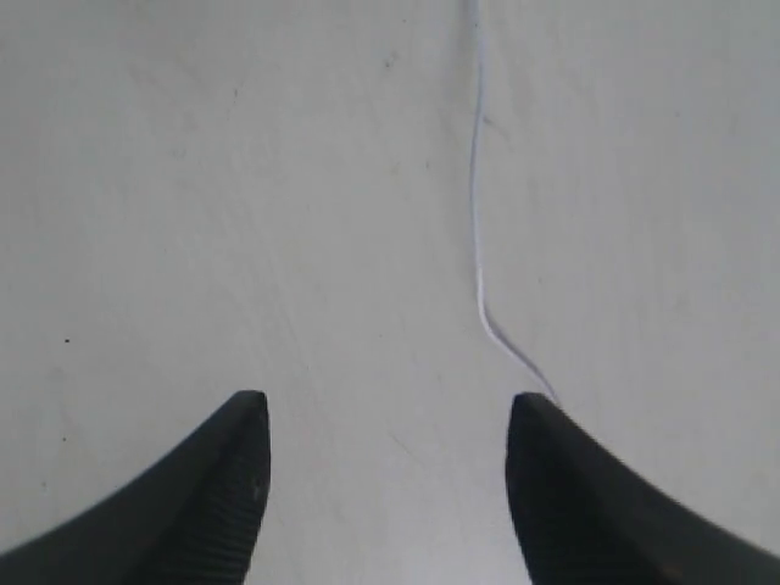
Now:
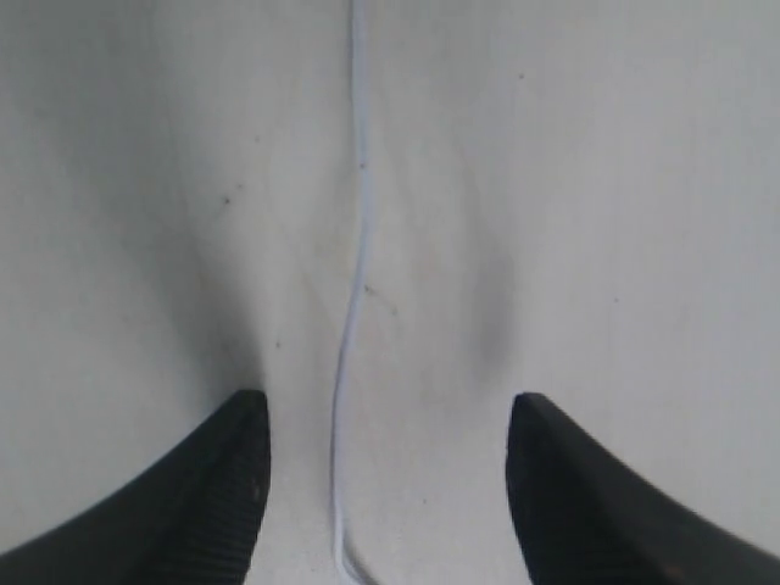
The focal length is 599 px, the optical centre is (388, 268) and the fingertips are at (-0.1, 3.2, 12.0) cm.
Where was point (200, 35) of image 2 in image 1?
out of view
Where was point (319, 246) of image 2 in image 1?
[449, 92]
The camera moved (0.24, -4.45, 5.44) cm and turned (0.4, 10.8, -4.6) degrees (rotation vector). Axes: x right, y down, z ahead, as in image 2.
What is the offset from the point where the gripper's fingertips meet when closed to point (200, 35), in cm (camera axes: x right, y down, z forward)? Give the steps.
Match in image 1: out of view, so can't triangulate
Estimated depth ≈ 10.6 cm
Right of the camera = (x − centre x) × depth ÷ focal length = (200 − 388) × 10.6 ÷ 599 = -3.3 cm
Down from the camera = (y − centre y) × depth ÷ focal length = (35 − 268) × 10.6 ÷ 599 = -4.1 cm
From the fingertips = (right, down, depth) − fingertips = (-3.3, -4.1, 10.6) − (-0.1, 3.2, 12.0) = (-3.2, -7.3, -1.4) cm
Would the fingertips close on that exact spot? no
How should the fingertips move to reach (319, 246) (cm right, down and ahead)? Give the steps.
Match in image 1: (449, 92)
Lens distortion: small
Without the rotation = (449, 92) rotated by (-0.4, -10.8, 4.6) degrees = (350, 98)
Shift in y = 98 − 246 = -148 px
Pixels from centre = 98 − 268 = -170 px
Depth = (focal length × move down − pixels from centre × move ahead) ÷ shift = (599 × (-4.45) − (-170) × 5.44) ÷ (-148) = (-2665.55 − (-924.8)) ÷ (-148) = -1740.75 ÷ (-148) = 11.8 cm
Right of the camera = (x − centre x) × depth ÷ focal length = (319 − 388) × 11.8 ÷ 599 = -1.4 cm
Down from the camera = (y − centre y) × depth ÷ focal length = (246 − 268) × 11.8 ÷ 599 = -0.4 cm
From the fingertips = (right, down, depth) − fingertips = (-1.4, -0.4, 11.8) − (-0.1, 3.2, 12.0) = (-1.3, -3.6, -0.2) cm
Would the fingertips close on that exact spot? no
